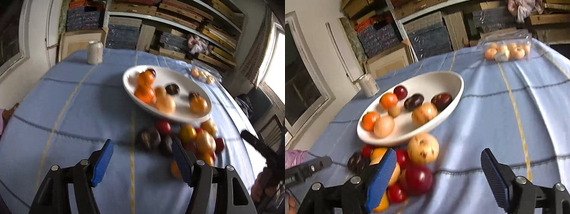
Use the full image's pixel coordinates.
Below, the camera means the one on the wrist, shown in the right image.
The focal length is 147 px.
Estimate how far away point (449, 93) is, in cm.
32.6
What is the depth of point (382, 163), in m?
0.091
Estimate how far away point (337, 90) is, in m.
1.264
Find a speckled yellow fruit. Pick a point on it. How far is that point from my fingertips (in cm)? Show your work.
Where the fingertips would meet: at (439, 154), depth: about 12.9 cm
Speckled yellow fruit: at (423, 149), depth: about 18.5 cm
Ahead = object depth - fingertip depth = 18.5 - 12.9 = 5.6 cm
Right of the fingertips: about -2.0 cm
Down from the fingertips: about 0.9 cm
Distance = sqrt(ahead^2 + right^2 + down^2) = sqrt(5.6^2 + (-2.0)^2 + 0.9^2) = 6.0 cm
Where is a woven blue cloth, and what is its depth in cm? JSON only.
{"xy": [547, 124], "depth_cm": 17.3}
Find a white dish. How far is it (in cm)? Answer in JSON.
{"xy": [454, 100], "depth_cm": 23.8}
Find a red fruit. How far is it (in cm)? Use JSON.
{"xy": [419, 180], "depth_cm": 15.2}
